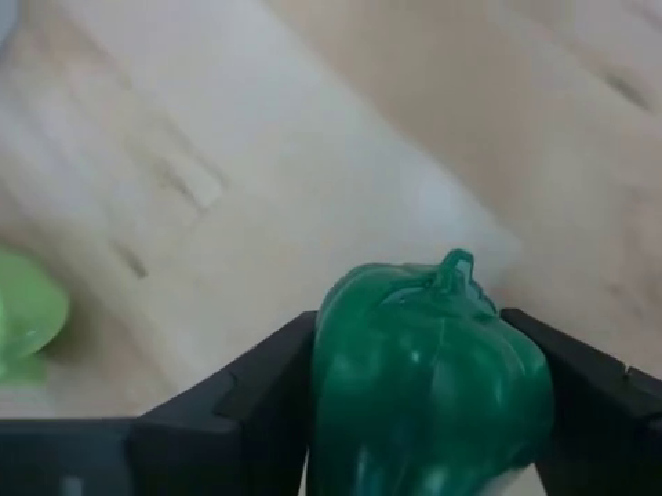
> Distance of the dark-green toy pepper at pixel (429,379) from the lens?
66 millimetres.
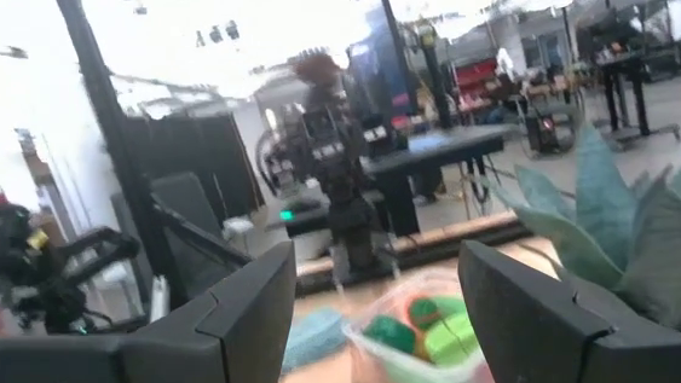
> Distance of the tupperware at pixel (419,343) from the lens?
423 millimetres.
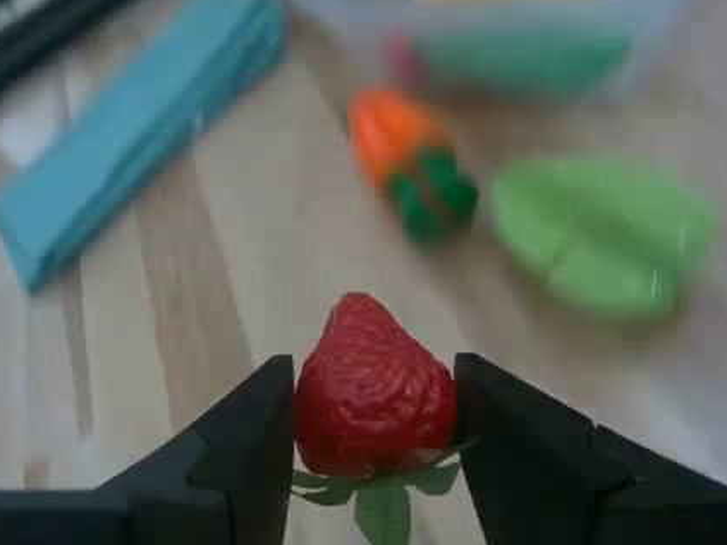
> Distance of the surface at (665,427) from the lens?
184 millimetres.
